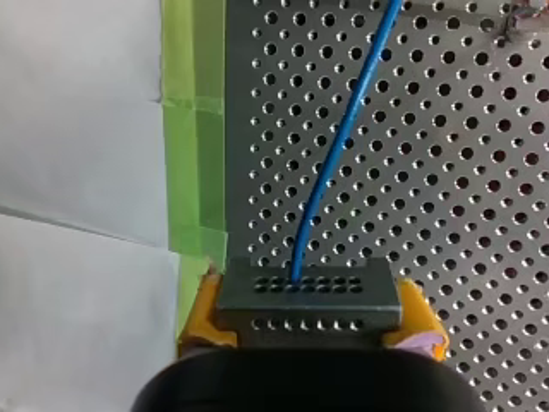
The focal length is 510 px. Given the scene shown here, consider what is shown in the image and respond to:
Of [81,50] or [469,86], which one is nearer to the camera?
[469,86]

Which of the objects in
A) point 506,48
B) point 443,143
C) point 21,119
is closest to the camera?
point 506,48

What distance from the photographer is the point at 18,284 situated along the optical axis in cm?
50.8

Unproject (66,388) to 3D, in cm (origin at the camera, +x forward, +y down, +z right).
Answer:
(53.3, 18.5, -21.1)

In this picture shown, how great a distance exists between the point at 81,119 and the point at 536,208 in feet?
1.15

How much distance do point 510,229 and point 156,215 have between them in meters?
0.27

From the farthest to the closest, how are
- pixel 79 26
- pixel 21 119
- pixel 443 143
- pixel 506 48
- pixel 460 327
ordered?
1. pixel 21 119
2. pixel 79 26
3. pixel 460 327
4. pixel 443 143
5. pixel 506 48

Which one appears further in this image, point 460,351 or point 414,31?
point 460,351

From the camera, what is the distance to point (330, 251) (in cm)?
38.9

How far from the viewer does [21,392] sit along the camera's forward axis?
56.3 centimetres

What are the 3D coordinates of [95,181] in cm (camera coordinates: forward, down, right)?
(44.2, -2.1, -14.9)

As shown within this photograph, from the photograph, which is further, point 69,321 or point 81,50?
point 69,321

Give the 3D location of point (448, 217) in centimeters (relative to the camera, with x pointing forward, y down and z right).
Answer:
(35.6, 0.8, 12.2)

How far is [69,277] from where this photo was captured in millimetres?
482

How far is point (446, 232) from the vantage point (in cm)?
35.8

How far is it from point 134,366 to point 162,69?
27.2 centimetres

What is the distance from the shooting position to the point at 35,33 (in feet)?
1.39

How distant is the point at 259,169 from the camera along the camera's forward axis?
1.279 feet

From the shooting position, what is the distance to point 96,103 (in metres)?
0.42

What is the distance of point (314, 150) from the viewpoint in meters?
0.37

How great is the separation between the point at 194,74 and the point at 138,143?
0.07 metres

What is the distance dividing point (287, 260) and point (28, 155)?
245mm

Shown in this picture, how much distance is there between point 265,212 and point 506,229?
0.17 metres
